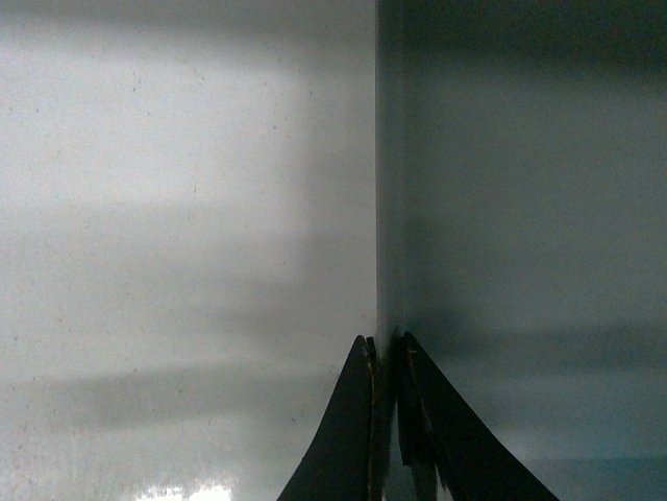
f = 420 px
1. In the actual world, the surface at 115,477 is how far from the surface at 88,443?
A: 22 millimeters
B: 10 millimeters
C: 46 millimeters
B
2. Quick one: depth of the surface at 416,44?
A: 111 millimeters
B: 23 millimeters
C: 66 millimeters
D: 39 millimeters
A
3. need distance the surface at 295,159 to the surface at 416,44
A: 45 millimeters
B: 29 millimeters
A
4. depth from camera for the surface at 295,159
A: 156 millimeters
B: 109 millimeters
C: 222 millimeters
B
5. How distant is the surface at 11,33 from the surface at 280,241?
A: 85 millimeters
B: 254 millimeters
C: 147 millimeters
A
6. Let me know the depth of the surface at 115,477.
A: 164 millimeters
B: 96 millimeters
B
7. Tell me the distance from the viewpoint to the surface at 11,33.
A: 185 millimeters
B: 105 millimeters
B
